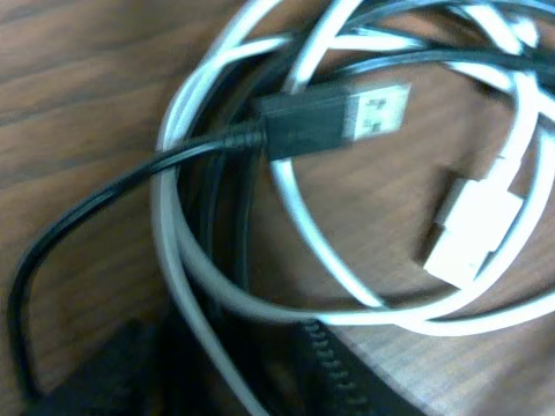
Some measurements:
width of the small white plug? about 0.018 meters
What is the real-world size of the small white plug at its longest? about 0.030 meters
